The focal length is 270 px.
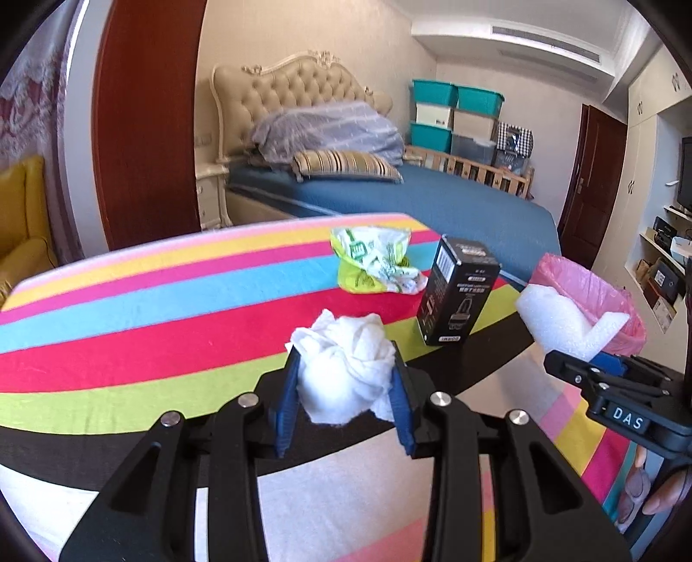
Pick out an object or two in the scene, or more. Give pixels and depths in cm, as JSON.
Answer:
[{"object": "crumpled white tissue", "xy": [343, 368], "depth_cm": 9.6}, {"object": "striped tablecloth", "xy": [129, 311], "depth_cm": 21.3}, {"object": "crumpled green-and-white wrapper", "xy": [373, 261], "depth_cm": 25.5}, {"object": "black carton", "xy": [458, 289], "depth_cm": 18.4}]

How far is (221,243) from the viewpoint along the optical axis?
0.346 meters

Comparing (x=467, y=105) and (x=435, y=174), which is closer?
(x=435, y=174)

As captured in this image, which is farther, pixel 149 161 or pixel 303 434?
pixel 149 161

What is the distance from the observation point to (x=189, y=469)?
5.3 centimetres

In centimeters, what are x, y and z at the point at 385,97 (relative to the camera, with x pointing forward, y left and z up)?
(245.8, -45.1, 213.3)

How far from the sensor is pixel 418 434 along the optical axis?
0.219ft

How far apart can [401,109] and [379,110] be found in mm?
658

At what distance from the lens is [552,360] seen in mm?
148

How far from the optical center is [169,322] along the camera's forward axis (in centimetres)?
21.2

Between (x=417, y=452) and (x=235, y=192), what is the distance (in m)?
1.868

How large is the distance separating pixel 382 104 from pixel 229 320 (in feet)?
10.072

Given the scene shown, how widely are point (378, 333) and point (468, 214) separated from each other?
3.614 ft

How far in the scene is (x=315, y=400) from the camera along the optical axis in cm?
9.7

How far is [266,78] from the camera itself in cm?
147.3

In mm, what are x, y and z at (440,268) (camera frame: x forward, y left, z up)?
(197, -73, 13)

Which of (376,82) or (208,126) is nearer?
(208,126)

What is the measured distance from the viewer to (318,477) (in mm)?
123
